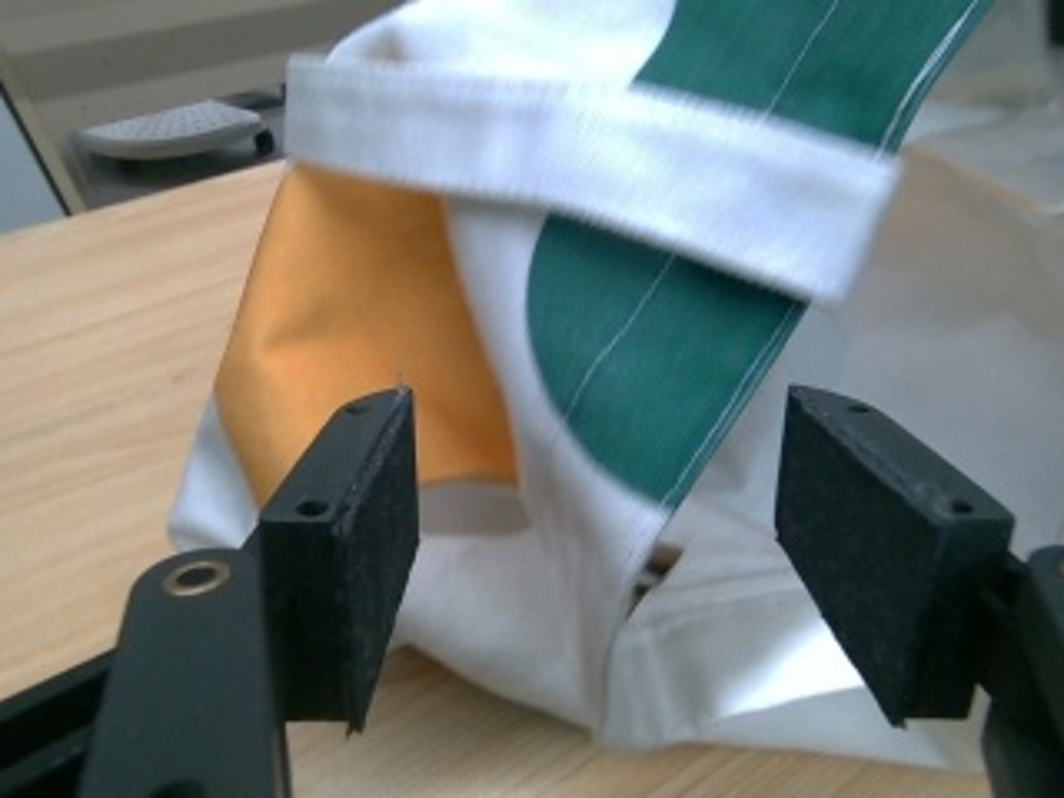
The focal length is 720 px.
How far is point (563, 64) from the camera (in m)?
0.137
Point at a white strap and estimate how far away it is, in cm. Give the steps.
Position in the image: (723, 184)
Opposite edges: (567, 212), (603, 84)
Span in pixels = √((603 - 567)² + (212 - 84)²) = 133 px
Actual span ≈ 2.2 cm
Distance from the camera = focal length · actual span / span in pixels = 720 · 2.2 / 133 = 11.9 cm
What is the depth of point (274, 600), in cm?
7.0
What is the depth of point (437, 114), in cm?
14.1
